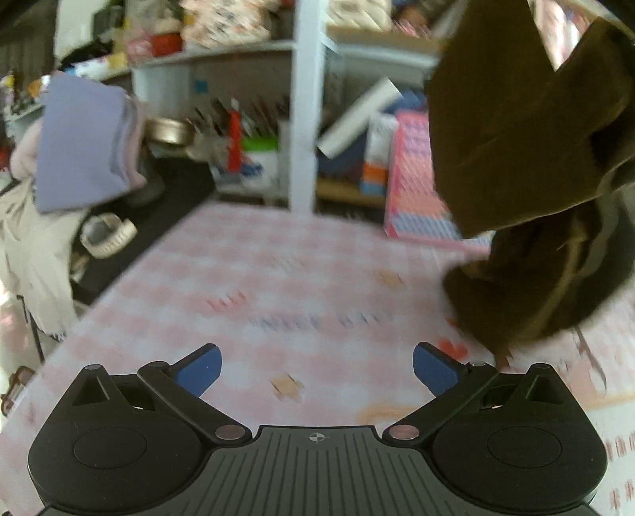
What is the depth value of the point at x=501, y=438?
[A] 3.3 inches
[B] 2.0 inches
B

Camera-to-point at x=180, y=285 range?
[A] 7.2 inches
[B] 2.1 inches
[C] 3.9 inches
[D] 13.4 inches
D

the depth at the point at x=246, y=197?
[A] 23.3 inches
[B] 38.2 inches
A

